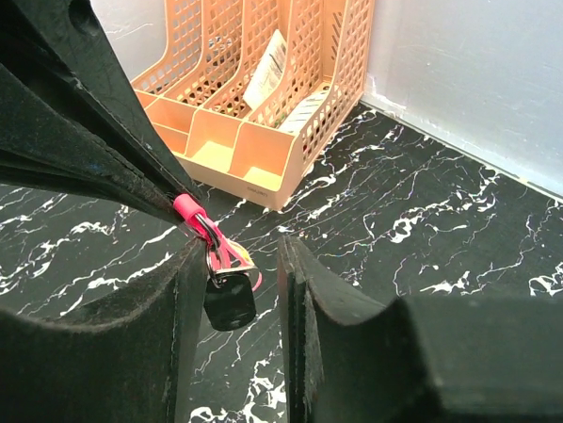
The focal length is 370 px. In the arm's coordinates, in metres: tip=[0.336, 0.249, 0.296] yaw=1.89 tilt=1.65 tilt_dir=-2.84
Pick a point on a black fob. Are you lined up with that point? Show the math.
Black fob: pixel (229, 304)
Where the gripper would land if lowered straight down: (284, 420)
Gap right in the picture ≈ -0.008 m
Gap up in the picture ≈ -0.020 m, after correcting for the viewing angle (in raw pixels, the point is above the landing spot)
Picture right, in the arm's axes = (cos(yaw), sin(yaw)) = (cos(1.89), sin(1.89)) = (-0.314, 0.949)
Picture up, in the arm's axes = (-sin(yaw), cos(yaw)) = (-0.949, -0.314)
Move = gap right * picture right + gap up * picture up = -0.008 * (-0.314, 0.949) + (-0.020) * (-0.949, -0.314) = (0.021, -0.001) m
Target = tip + move = (0.336, 0.249) + (0.021, -0.001) = (0.357, 0.248) m
Distance to move = sqrt(0.021^2 + (-0.001)^2) = 0.021 m
Lined up (within 0.02 m)? 0.021 >= 0.02, so no
